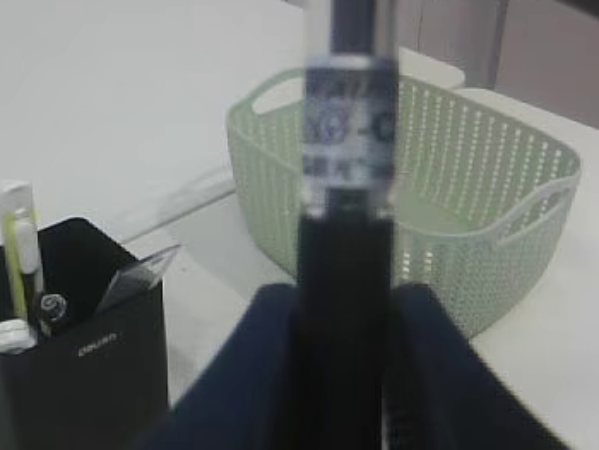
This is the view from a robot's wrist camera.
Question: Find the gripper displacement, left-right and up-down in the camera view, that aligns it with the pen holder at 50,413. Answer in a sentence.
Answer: The horizontal and vertical correction to target the pen holder at 50,413 is 12 cm left and 16 cm down.

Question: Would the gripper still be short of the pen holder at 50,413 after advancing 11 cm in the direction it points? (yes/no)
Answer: Yes.

